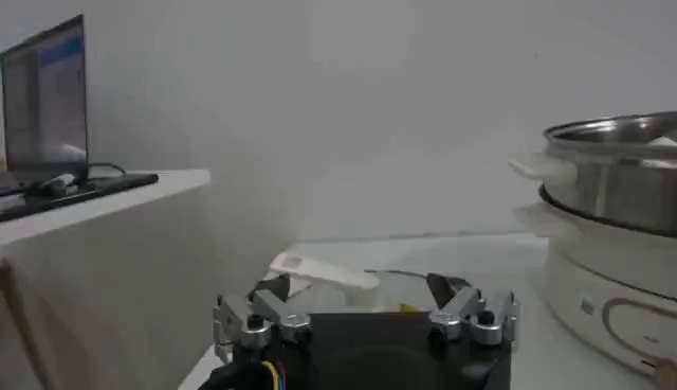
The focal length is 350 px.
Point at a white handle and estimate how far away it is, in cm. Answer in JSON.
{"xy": [540, 166], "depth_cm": 36.5}
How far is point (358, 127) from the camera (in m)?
0.711
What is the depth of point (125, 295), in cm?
97.7
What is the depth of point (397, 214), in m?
0.749
